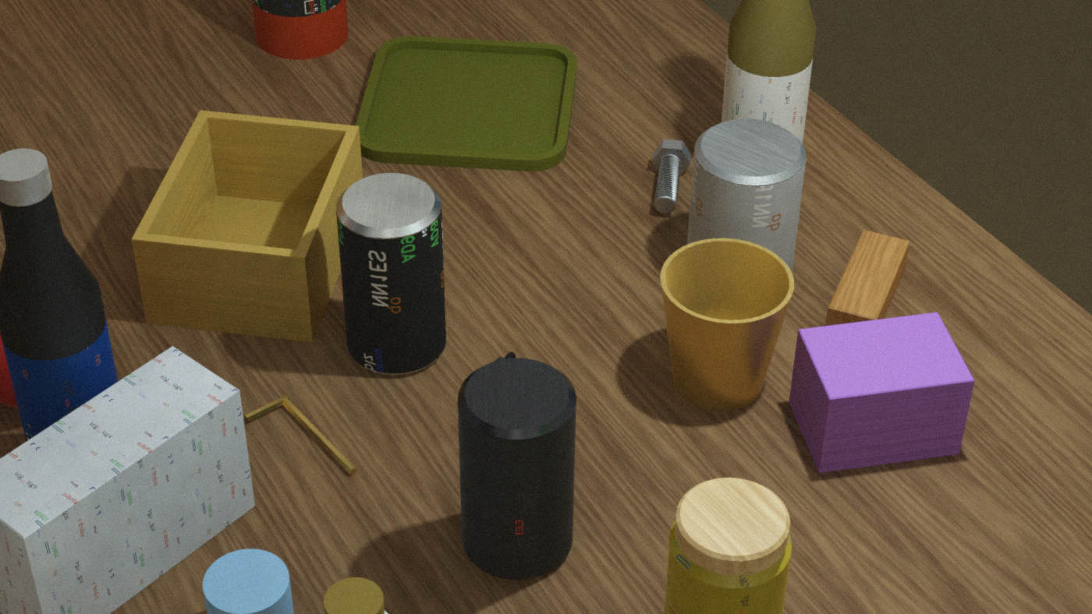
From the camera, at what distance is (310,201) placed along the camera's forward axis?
4.467ft

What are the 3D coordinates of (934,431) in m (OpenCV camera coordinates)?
(0.241, 0.077, 1.159)

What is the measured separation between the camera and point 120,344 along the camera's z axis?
4.105 feet

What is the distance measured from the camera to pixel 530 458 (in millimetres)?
1028

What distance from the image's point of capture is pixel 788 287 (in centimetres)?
116.8

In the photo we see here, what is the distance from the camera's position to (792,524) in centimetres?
113.1

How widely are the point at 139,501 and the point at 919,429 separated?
0.47 m

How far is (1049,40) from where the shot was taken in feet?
9.12

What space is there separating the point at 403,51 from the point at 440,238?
38.0 cm

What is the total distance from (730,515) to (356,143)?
1.533 feet

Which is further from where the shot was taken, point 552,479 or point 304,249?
point 304,249

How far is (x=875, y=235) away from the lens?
1.31 m

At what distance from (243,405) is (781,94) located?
16.86 inches

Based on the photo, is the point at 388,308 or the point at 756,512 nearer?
the point at 756,512

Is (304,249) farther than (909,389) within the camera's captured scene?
Yes

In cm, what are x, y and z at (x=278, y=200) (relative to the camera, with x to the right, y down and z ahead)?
(-19.5, -7.8, 136.6)

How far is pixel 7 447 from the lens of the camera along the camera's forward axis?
3.858 ft
